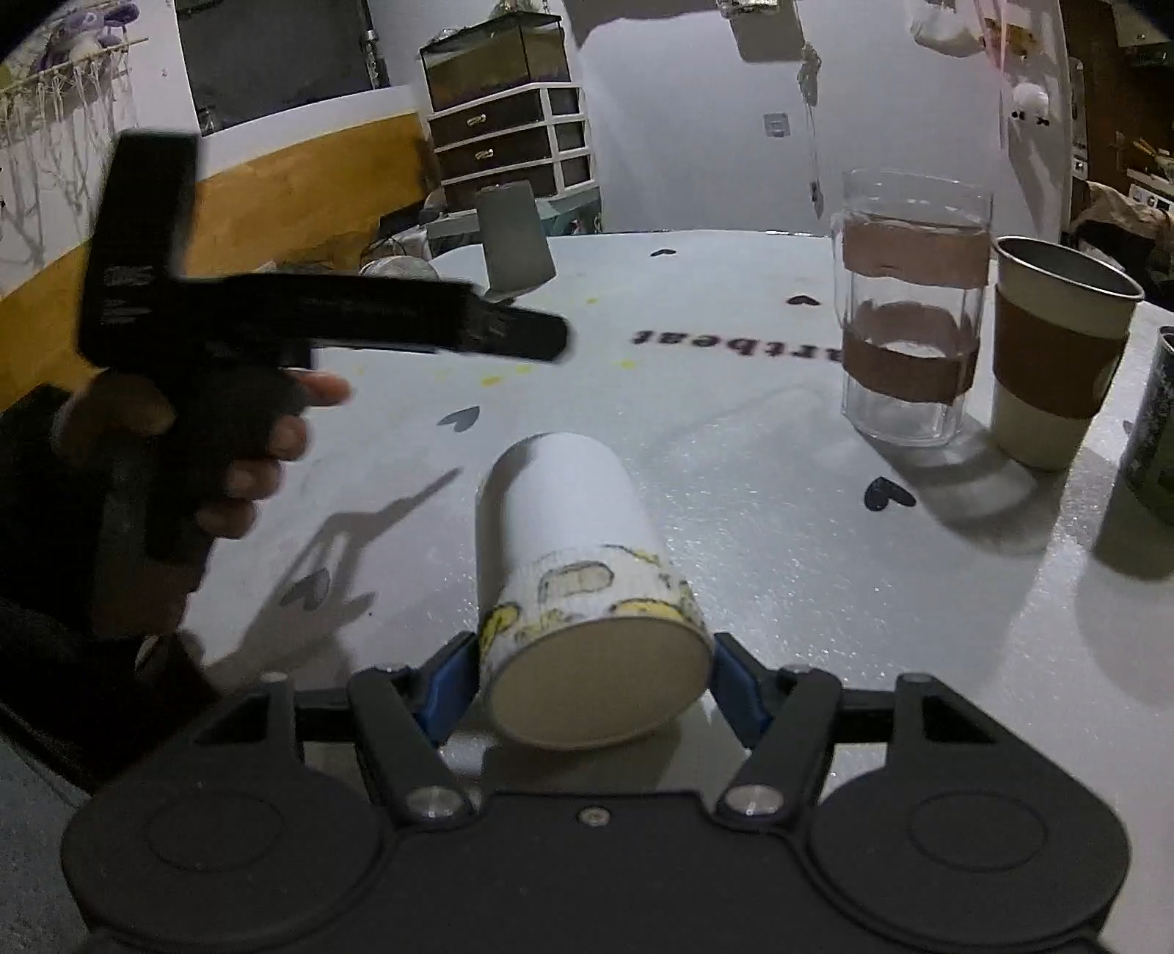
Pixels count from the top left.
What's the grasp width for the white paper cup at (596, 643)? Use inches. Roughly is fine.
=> Best guess: 2 inches.
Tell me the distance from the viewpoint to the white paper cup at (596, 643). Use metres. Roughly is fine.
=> Depth: 0.11 metres.
